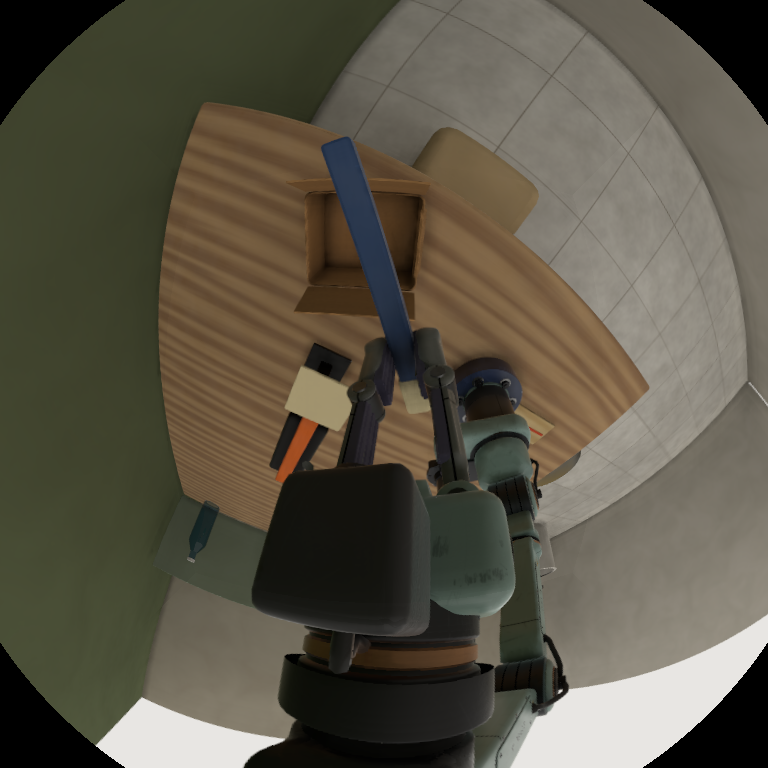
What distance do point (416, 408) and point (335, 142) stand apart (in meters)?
0.132

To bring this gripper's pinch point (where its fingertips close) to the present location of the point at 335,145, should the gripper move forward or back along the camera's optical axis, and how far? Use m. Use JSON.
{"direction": "back", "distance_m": 0.054}

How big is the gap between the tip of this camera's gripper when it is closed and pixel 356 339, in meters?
0.440

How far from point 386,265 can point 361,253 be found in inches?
0.44

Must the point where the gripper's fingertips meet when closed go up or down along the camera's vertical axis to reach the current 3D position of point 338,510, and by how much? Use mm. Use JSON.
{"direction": "down", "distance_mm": 27}

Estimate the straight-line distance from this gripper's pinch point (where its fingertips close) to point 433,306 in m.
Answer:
0.403

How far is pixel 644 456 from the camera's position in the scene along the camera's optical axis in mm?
1924

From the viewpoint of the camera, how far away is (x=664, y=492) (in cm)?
191.5

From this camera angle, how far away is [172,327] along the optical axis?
1.822ft

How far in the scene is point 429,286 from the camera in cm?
47.6

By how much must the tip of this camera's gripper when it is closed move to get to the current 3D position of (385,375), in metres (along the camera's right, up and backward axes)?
(-0.009, -0.006, 0.013)

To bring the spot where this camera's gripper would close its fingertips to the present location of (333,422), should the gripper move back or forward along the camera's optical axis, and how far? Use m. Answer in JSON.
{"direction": "forward", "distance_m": 0.208}

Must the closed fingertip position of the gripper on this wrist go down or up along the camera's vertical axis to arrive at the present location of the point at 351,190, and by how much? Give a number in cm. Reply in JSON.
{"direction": "up", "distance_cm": 6.3}

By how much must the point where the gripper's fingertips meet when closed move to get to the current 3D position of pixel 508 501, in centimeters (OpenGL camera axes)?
(17.4, -18.2, -22.9)

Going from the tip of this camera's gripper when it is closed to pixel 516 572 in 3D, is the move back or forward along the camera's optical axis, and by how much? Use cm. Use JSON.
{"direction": "forward", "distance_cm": 12.4}

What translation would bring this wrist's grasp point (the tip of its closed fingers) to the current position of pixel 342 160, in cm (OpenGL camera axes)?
(-2.5, 7.3, 5.0)

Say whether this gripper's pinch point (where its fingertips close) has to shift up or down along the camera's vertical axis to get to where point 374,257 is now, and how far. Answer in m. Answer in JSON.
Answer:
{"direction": "up", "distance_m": 0.041}

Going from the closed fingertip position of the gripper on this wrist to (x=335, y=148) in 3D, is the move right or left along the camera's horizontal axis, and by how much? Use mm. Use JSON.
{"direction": "left", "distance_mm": 27}

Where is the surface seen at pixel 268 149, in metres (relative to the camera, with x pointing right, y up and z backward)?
(-0.194, 0.394, -0.323)
